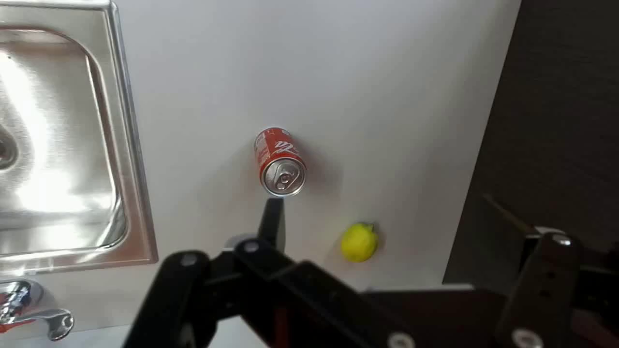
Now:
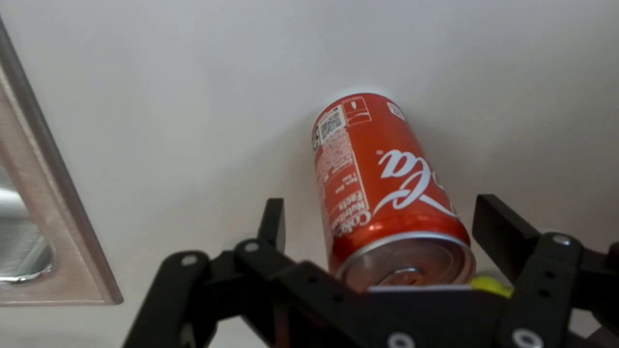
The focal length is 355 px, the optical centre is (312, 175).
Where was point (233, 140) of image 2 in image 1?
[218, 155]
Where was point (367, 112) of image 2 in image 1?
[271, 135]
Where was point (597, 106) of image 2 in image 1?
[367, 128]
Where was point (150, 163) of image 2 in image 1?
[181, 170]
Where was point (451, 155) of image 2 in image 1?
[314, 155]
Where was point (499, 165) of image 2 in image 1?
[337, 158]
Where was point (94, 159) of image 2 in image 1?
[157, 169]
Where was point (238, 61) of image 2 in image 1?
[219, 122]
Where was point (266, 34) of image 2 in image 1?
[229, 111]
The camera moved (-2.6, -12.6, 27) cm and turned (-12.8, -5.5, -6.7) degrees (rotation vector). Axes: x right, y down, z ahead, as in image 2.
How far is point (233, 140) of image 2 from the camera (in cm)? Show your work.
Match in image 1: (218, 155)
Lens distortion: small
With the camera's turn undone = (218, 155) rotated by (12.8, 5.5, 6.7) degrees = (258, 65)
Shift in y = 65 − 140 = -75 px
Pixels from centre = 65 − 175 = -110 px
Depth = (focal length × move down − pixels from centre × move ahead) / shift = (355 × (-12.6) − (-110) × 27) / (-75) = (-4473 − (-2970)) / (-75) = -1503 / (-75) = 20.0 cm
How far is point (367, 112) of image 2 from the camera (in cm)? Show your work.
Match in image 1: (271, 135)
Lens distortion: small
With the camera's turn undone = (271, 135) rotated by (12.8, 5.5, 6.7) degrees = (314, 49)
Shift in y = 49 − 112 = -63 px
Pixels from centre = 49 − 175 = -126 px
Depth = (focal length × move down − pixels from centre × move ahead) / shift = (355 × (-12.6) − (-126) × 27) / (-63) = (-4473 − (-3402)) / (-63) = -1071 / (-63) = 17.0 cm
